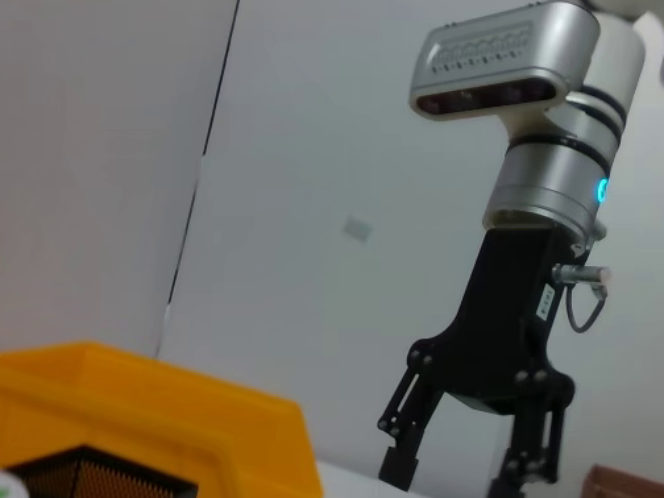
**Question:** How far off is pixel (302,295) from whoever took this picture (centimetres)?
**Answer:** 90.4 centimetres

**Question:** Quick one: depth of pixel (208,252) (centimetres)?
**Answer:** 92.8 centimetres

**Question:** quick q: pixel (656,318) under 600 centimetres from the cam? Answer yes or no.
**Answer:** yes

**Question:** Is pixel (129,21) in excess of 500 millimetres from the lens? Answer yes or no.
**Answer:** yes

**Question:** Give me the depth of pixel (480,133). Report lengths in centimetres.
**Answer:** 86.3 centimetres

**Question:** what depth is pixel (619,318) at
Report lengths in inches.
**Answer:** 104.5 inches

